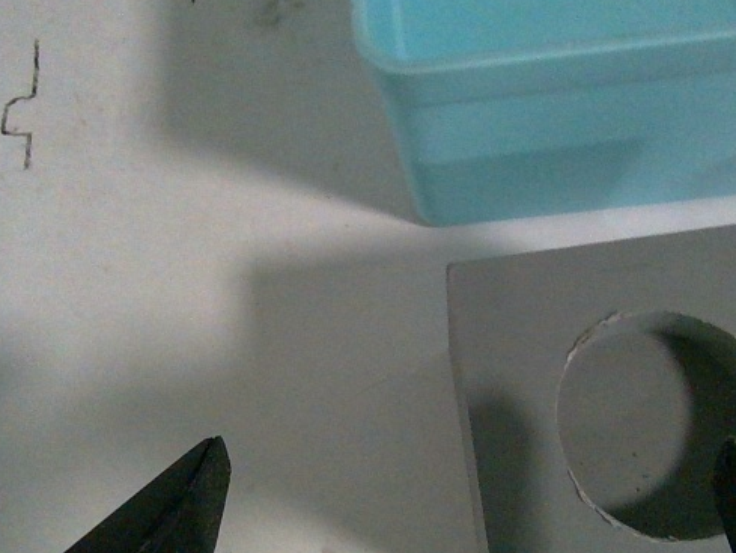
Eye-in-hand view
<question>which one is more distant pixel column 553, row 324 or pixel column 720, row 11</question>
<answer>Pixel column 720, row 11.</answer>
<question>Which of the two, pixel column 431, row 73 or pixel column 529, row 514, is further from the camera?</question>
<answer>Pixel column 431, row 73.</answer>
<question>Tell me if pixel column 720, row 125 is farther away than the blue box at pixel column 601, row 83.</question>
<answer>Yes.</answer>
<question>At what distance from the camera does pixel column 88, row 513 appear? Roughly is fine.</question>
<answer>22 centimetres.</answer>
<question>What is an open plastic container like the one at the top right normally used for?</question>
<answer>It is normally used for holding or storing small items.</answer>
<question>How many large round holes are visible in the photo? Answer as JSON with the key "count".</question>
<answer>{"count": 1}</answer>
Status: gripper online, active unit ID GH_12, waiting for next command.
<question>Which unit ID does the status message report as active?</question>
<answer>Unit GH_12</answer>
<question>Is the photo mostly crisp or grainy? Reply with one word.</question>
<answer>Grainy</answer>
